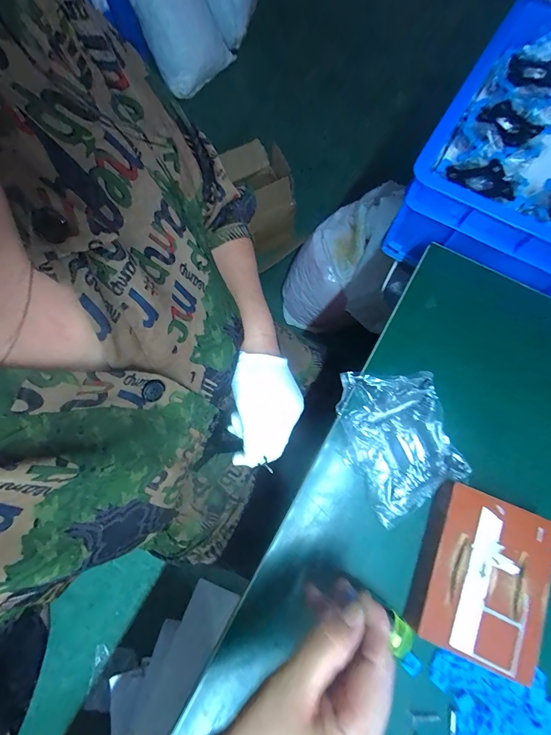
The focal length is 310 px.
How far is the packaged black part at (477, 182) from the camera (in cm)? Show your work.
Edges: (447, 166), (515, 197)
True size ~ 10.0 cm
Size in pixels = sqrt((515 - 447)**2 + (197 - 166)**2) = 75 px
Distance = focal length * true size / size in pixels = 310 * 10.0 / 75 = 41.3 cm
